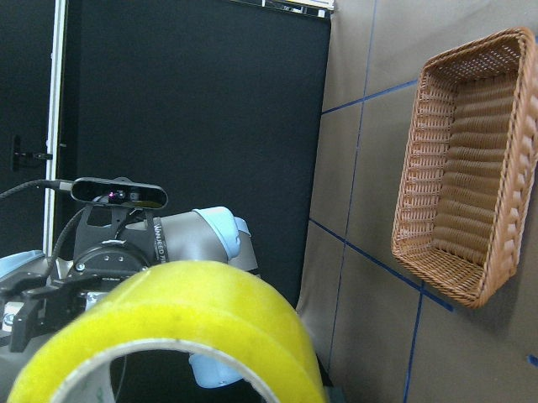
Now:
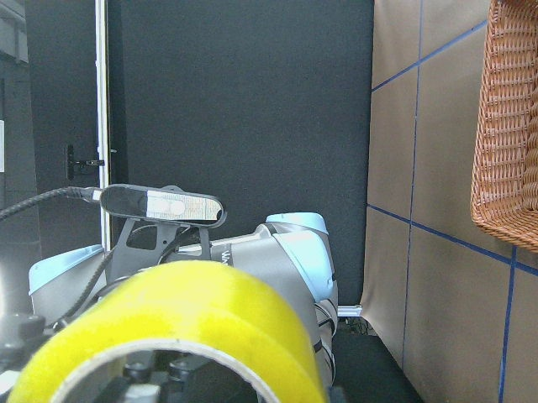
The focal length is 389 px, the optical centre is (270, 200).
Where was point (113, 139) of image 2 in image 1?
[64, 134]
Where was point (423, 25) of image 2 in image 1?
[369, 66]
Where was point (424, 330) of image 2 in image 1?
[348, 339]
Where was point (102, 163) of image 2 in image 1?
[50, 157]
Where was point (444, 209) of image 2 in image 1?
[373, 235]
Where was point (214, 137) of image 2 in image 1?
[168, 141]
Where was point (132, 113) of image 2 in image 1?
[85, 110]
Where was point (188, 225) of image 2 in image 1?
moved
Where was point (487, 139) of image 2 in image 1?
[408, 185]
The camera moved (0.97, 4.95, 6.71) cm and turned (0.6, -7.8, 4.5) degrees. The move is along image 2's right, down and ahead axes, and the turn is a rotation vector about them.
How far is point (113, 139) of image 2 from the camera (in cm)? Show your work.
Same point in image 1: (64, 134)
Lens distortion: small
Without the rotation = (64, 134) rotated by (-0.6, 7.8, -4.5) degrees = (124, 155)
Disparity in y = 155 - 139 = 16 px
Pixels from centre = 155 - 200 = -45 px
Depth = (focal length * move down - pixels from centre * move ahead) / disparity = (389 * 4.95 - (-45) * 6.71) / 16 = (1925.55 - (-301.95)) / 16 = 2227.5 / 16 = 139.2 cm
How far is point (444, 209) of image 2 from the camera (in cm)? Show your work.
Same point in image 1: (373, 235)
Lens distortion: small
Without the rotation = (373, 235) rotated by (-0.6, 7.8, -4.5) degrees = (435, 230)
Disparity in y = 230 - 209 = 21 px
Pixels from centre = 230 - 200 = 30 px
Depth = (focal length * move down - pixels from centre * move ahead) / disparity = (389 * 4.95 - 30 * 6.71) / 21 = (1925.55 - 201.3) / 21 = 1724.25 / 21 = 82.1 cm
